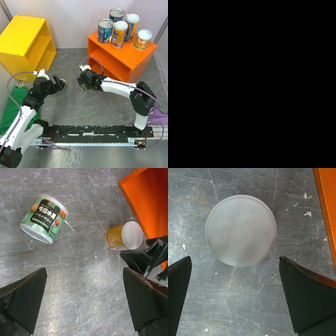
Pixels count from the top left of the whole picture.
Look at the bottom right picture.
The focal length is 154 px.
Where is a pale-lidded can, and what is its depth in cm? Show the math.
Location: (241, 229)
Edge pixels: (224, 199), (258, 261)
Span in the image = sqrt((258 - 224)^2 + (261 - 199)^2) = 71 px
Physical span: about 6.5 cm
Depth = focal length * physical span / span in the image = 154 * 6.5 / 71 = 14.1 cm
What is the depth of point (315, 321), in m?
0.083
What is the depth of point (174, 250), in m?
0.214
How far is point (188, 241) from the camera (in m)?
0.212
